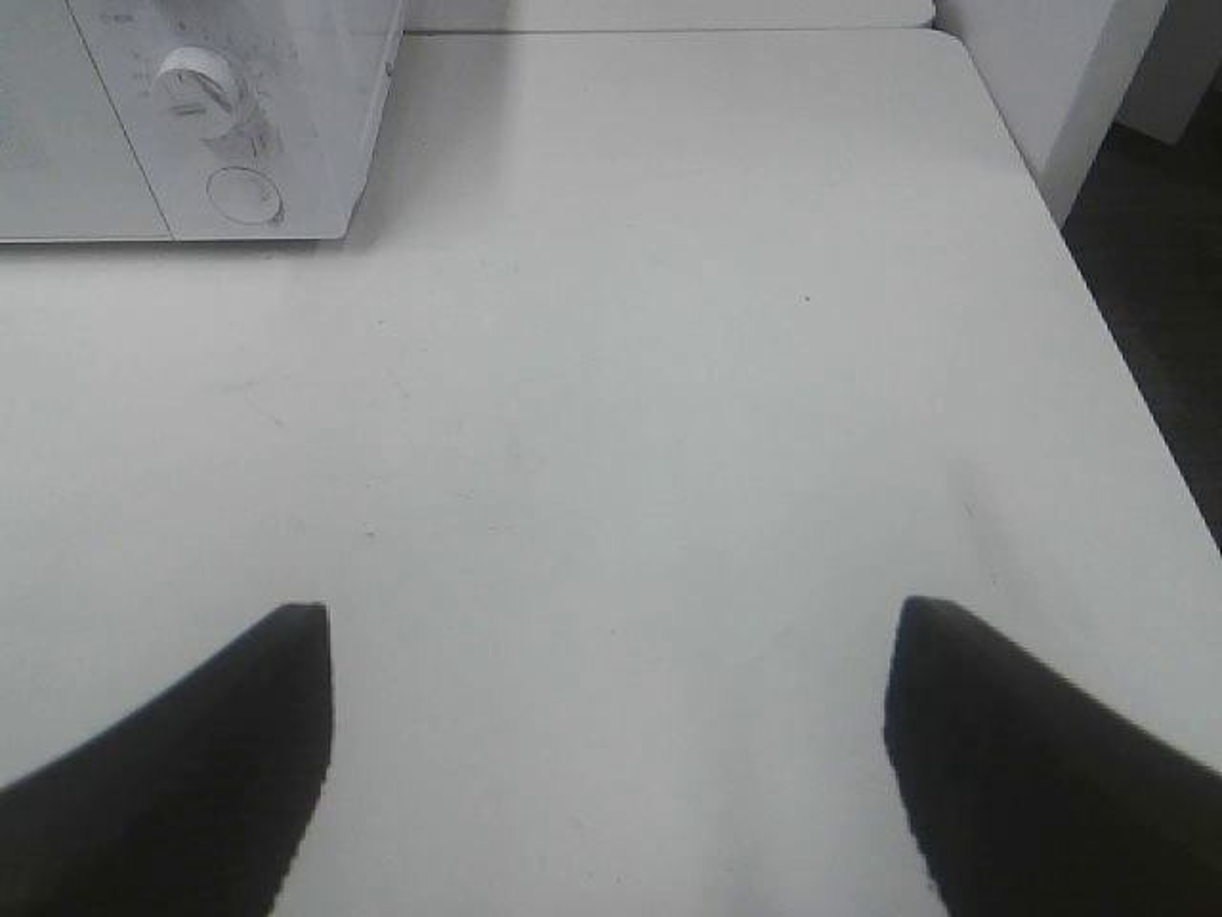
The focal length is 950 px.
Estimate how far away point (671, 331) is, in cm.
49.1
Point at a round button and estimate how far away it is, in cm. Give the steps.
Location: (243, 195)
Edge pixels: (209, 196), (279, 196)
Apparent size = 279 - 209 = 70 px
True size ≈ 3.6 cm
Distance from the camera = focal length × true size / apparent size = 950 × 3.6 / 70 = 48.9 cm
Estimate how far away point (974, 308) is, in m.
0.503
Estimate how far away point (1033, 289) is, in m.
0.512
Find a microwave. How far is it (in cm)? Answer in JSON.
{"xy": [163, 119], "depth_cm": 45.7}
